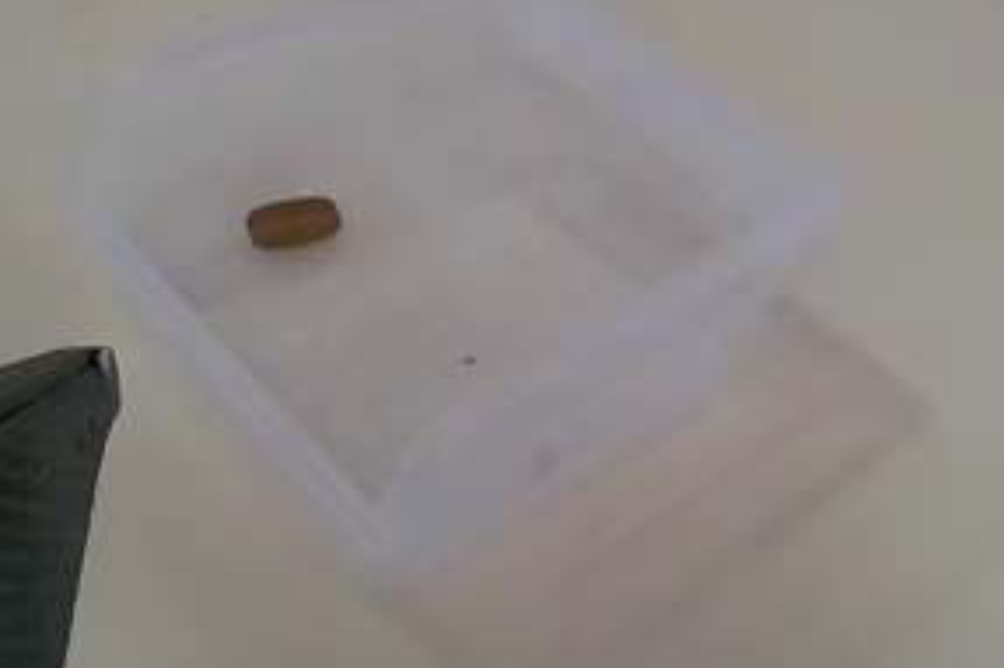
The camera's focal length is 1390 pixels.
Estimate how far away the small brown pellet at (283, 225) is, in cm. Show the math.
Real size: about 1.8 cm
Edges: (250, 232), (340, 214)
Size in pixels = sqrt((340 - 250)^2 + (232 - 214)^2) = 92 px
Distance = focal length * real size / size in pixels = 1390 * 1.8 / 92 = 27.2 cm
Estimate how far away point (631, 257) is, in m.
0.288
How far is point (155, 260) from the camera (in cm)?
27.2
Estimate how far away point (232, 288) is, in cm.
26.8
